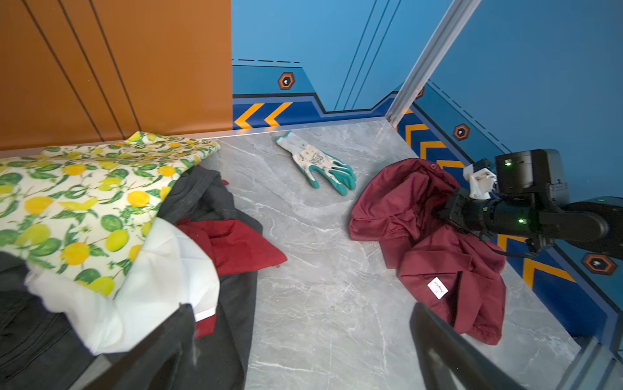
Prompt: Please estimate the fingertips' distance from the lemon-print cloth at pixel column 83, row 197.
Options: 11.4 cm | 18.9 cm | 31.2 cm | 6.9 cm
Response: 31.2 cm

